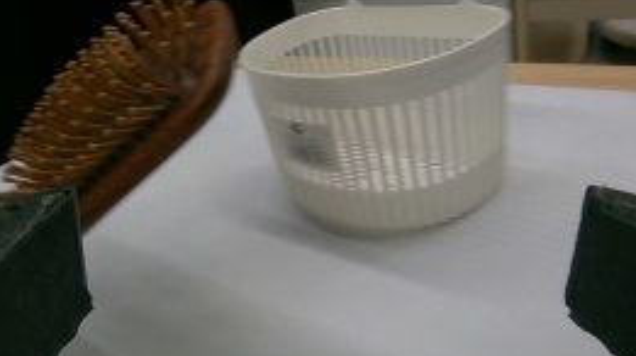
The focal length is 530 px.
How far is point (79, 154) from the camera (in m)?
0.213
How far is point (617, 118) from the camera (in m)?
0.349
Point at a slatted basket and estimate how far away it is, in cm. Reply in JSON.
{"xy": [388, 120], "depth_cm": 25.9}
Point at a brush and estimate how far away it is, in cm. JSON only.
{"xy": [127, 89], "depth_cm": 20.5}
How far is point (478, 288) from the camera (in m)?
0.249
